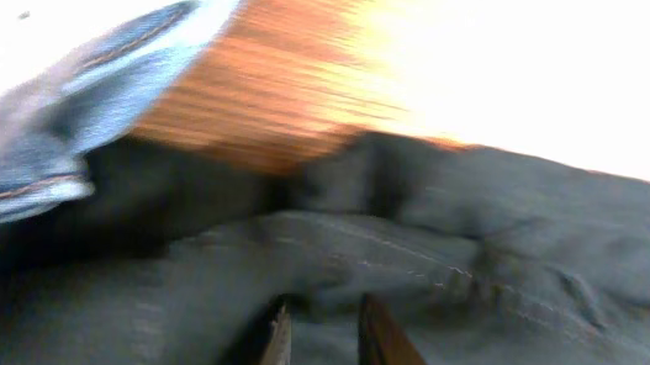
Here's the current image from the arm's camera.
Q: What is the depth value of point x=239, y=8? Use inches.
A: Roughly 4.4 inches.
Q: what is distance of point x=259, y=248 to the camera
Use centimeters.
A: Roughly 12.9 centimeters from the viewpoint.
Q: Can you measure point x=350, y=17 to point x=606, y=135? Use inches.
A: They're about 4.8 inches apart.
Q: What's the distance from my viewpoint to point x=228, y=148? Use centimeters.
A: About 11.7 centimeters from the camera.
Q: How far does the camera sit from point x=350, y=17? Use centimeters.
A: 12.4 centimeters or so.
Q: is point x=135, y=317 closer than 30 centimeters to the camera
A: Yep
